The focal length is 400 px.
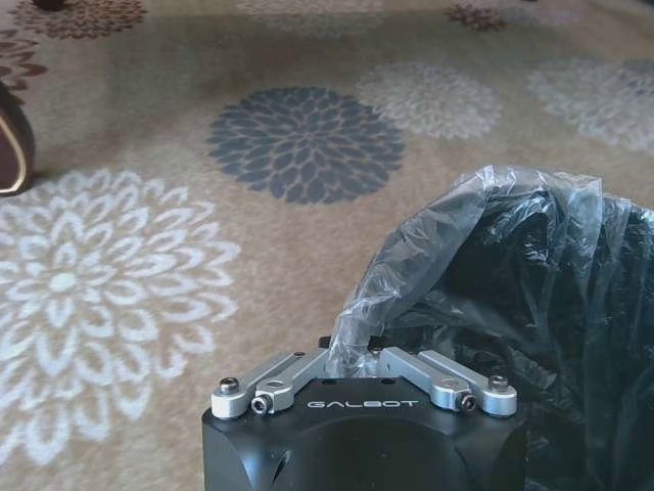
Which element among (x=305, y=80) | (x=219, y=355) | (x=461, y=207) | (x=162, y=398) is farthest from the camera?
(x=305, y=80)

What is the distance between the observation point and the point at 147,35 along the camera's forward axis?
0.98 m

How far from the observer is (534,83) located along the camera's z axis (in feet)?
3.36

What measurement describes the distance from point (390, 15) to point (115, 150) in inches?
36.80

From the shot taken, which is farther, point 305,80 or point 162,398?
point 305,80

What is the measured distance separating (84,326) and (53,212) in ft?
0.71

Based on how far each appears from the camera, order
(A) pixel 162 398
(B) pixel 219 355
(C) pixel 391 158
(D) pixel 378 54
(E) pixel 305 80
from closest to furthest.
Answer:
(A) pixel 162 398
(B) pixel 219 355
(C) pixel 391 158
(E) pixel 305 80
(D) pixel 378 54

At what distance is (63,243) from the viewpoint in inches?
22.09

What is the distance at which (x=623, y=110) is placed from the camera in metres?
0.98

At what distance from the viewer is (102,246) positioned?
56.6cm

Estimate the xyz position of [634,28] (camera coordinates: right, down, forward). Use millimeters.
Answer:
(1031, -754, 1355)

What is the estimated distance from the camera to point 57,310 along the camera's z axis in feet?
1.63

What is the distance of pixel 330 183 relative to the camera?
2.295 ft

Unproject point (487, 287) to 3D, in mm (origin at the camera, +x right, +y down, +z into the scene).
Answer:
(96, 22, 243)

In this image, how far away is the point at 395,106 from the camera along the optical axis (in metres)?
0.88

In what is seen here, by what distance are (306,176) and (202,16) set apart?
69.3 cm

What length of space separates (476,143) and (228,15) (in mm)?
771

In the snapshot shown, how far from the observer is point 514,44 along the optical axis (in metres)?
1.17

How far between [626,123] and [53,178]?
3.919 feet

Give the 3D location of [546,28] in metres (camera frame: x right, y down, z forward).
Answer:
(0.697, -0.716, 1.282)

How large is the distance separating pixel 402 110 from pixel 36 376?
2.569ft

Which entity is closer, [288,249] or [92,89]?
[288,249]

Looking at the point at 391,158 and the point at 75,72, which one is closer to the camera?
the point at 391,158
